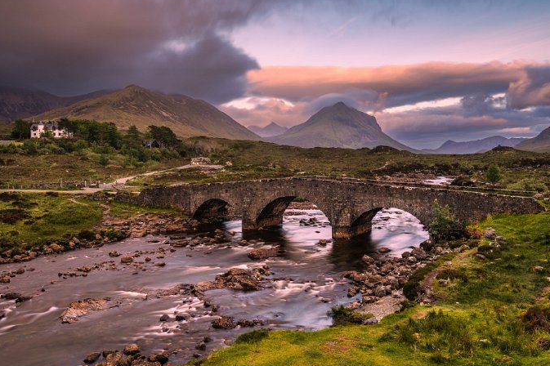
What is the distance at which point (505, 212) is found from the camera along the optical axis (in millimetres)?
33101

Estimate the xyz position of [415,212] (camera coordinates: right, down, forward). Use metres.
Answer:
(14.73, 3.13, 39.20)

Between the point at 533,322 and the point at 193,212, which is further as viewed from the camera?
the point at 193,212

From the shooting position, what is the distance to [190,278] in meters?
34.2

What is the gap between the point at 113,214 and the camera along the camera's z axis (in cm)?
5880

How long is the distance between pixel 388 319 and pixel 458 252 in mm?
12801

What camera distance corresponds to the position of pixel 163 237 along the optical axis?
2031 inches

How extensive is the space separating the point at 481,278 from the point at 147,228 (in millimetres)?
44672

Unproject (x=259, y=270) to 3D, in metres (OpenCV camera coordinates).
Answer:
(-1.44, 8.21, 35.74)

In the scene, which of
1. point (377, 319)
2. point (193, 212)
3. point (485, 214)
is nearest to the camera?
point (377, 319)

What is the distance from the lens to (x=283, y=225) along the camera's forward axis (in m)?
57.8

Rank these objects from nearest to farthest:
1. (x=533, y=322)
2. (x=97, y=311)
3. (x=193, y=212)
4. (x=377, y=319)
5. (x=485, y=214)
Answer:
1. (x=533, y=322)
2. (x=377, y=319)
3. (x=97, y=311)
4. (x=485, y=214)
5. (x=193, y=212)

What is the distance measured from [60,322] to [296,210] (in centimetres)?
5125

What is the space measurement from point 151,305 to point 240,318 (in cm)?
734

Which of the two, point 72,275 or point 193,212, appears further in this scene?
point 193,212

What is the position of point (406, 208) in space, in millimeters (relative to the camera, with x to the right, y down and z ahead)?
(14051, 2755, 39961)

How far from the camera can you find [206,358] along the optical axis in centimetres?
1838

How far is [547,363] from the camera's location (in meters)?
13.1

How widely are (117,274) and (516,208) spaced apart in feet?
120

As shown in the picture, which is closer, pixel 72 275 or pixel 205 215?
pixel 72 275

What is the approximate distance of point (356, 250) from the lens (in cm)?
4122

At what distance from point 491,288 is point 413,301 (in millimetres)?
4514

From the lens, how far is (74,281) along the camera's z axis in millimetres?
33868
